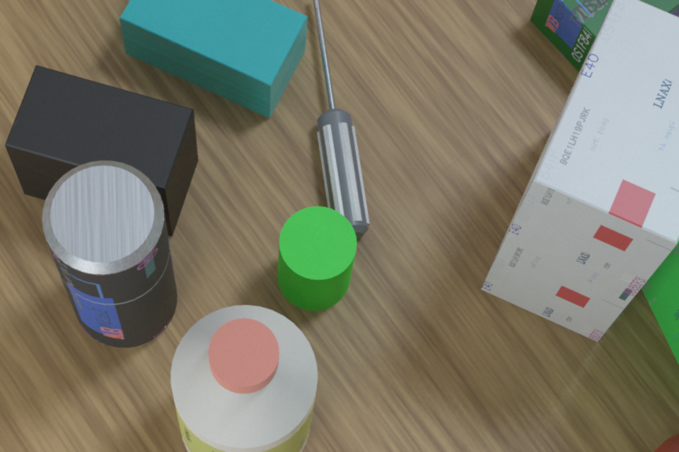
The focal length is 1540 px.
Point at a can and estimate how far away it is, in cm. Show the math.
Position in the image: (112, 252)
Opposite edges: (59, 272), (167, 236)
Apparent span = √((167 − 59)² + (272 − 236)²) = 114 px
True span ≈ 5.1 cm
Depth = focal length × true span ÷ apparent span = 1540 × 5.1 ÷ 114 = 68.9 cm
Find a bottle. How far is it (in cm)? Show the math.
Position in the image: (244, 383)
Opposite edges: (171, 378), (317, 378)
Apparent span = 317 − 171 = 146 px
True span ≈ 6.5 cm
Depth = focal length × true span ÷ apparent span = 1540 × 6.5 ÷ 146 = 68.6 cm
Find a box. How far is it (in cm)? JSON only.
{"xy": [601, 181], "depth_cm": 65.8}
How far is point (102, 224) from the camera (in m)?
0.670
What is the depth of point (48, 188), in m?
0.792
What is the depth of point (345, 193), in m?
0.803
